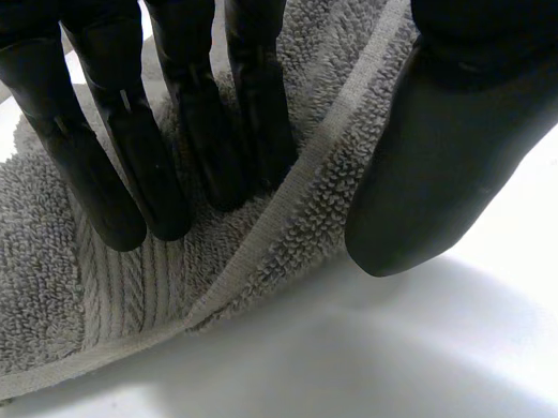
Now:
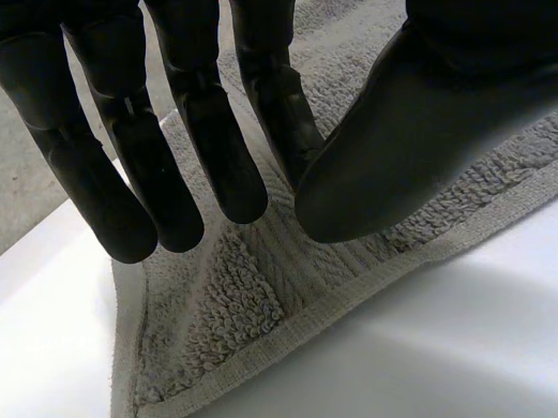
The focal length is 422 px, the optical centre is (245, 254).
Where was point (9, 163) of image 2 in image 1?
out of view
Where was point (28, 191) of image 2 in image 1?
out of view
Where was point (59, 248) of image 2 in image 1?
out of view
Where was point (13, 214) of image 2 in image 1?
out of view
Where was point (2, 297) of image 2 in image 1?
out of view
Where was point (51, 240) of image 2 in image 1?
out of view
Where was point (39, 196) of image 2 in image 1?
out of view
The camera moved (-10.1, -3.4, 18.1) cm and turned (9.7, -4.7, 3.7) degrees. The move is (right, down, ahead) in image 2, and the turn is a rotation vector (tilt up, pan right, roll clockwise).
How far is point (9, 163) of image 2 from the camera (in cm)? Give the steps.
In image 1: out of view, so can't triangulate
Depth by eye ≈ 43.5 cm
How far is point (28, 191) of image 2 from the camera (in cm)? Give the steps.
In image 1: out of view, so can't triangulate
Depth by eye ≈ 44.9 cm
